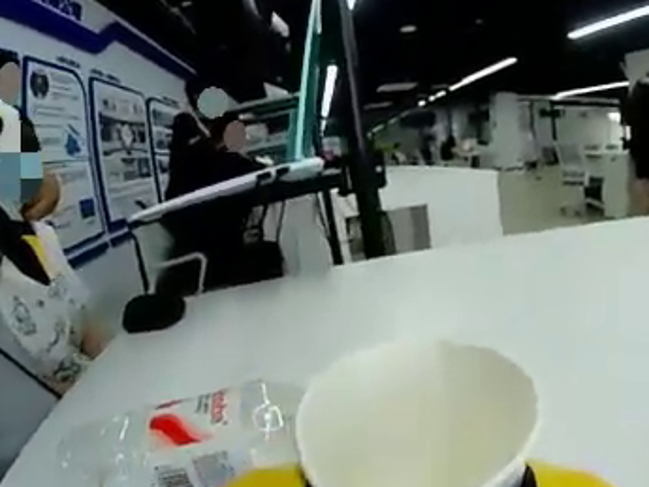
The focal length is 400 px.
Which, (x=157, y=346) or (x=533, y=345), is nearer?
(x=533, y=345)

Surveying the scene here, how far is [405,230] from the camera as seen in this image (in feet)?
6.095

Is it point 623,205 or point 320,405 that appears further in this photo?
point 623,205

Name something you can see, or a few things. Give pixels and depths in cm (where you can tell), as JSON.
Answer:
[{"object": "clear bag", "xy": [174, 455]}, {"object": "paper cup", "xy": [418, 455], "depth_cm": 10.0}]

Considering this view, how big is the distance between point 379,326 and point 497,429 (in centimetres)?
25.1

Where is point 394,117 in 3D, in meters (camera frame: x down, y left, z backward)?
(-1.688, -0.857, -5.067)

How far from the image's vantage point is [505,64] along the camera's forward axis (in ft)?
14.885

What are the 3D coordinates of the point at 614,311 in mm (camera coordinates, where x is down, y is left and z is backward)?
(52, -239, -264)

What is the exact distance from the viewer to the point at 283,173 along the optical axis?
18.60 inches

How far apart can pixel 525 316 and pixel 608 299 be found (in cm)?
8.7

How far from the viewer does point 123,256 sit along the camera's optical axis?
256.8 centimetres

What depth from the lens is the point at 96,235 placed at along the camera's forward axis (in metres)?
2.286

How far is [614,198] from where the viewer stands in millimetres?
3174

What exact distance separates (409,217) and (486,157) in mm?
3555

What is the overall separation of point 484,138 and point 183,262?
4363 mm

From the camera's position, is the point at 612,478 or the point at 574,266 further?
the point at 574,266

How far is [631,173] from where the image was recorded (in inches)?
104.77

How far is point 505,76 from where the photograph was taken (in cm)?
461.9
